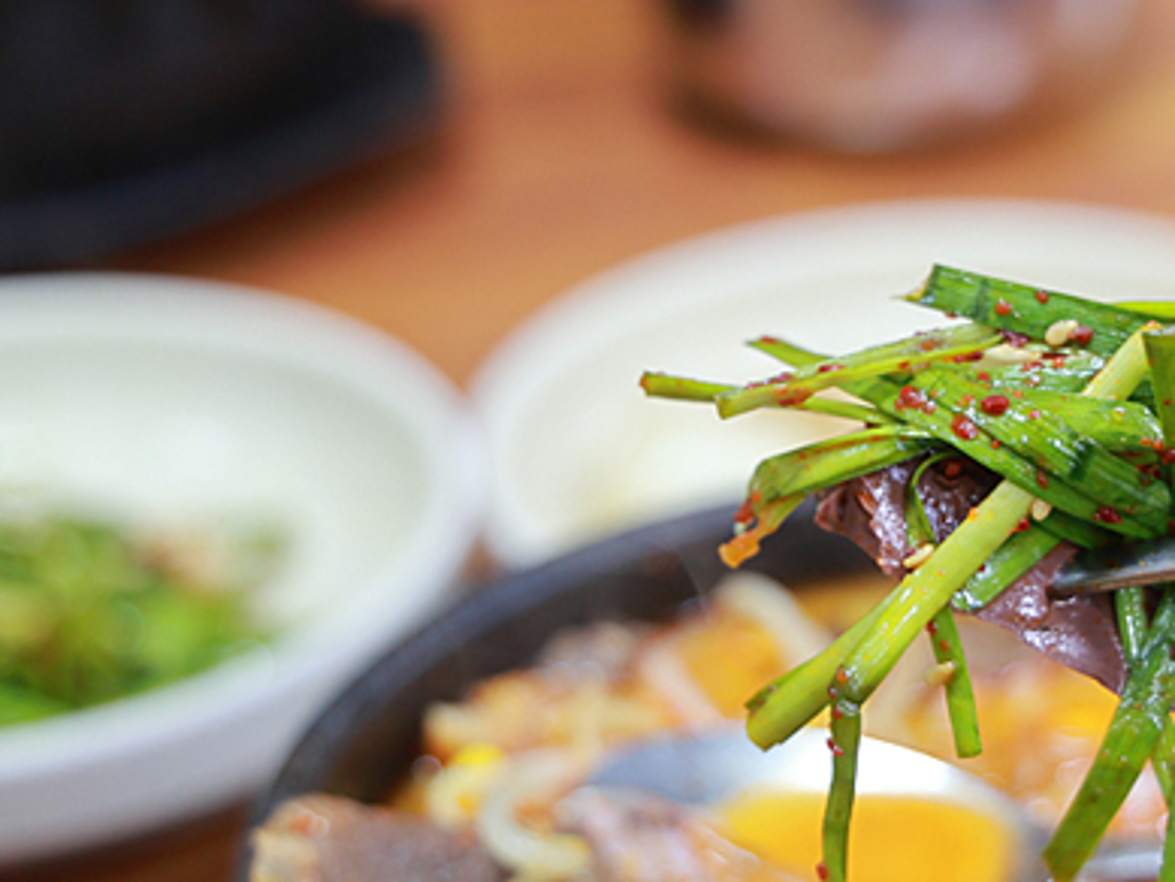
Input: Order the spoon bowl @ 801,774 and the white ceramic plate @ 792,297 by distance to the camera: which is closest?
Output: The spoon bowl is closer.
Input: Where along the depth axis is the spot at 804,4, counting from the camera? No need to be exact.
Output: 54 cm, roughly.
Input: what's the real distance the spoon bowl @ 801,774 to the white ceramic plate @ 792,297
No need to be exact.
Output: Estimated: 15 cm.
